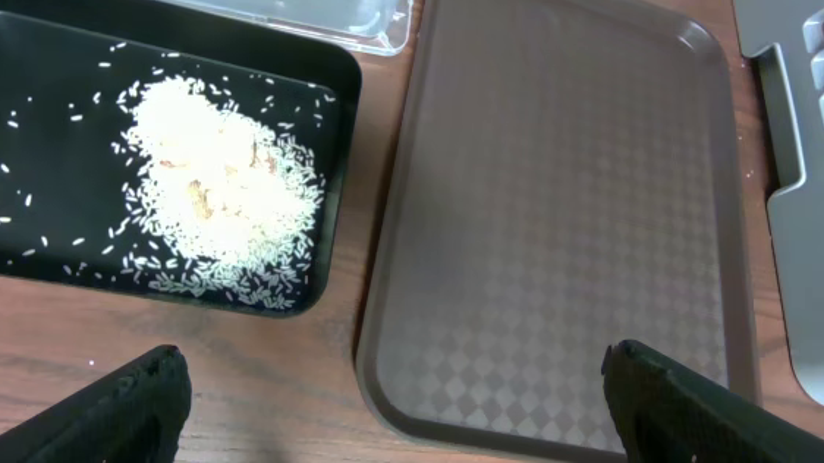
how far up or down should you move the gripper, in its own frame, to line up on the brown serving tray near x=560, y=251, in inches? Move the gripper 4.8 inches down.
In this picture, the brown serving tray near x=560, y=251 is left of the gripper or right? Right for the brown serving tray near x=560, y=251.
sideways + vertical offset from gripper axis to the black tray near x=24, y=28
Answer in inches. It's 9.9 inches to the left and 1.4 inches up.
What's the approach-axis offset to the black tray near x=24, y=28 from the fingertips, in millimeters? About 267 millimeters along the axis.
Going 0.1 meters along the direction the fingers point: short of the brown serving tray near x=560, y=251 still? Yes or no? Yes.
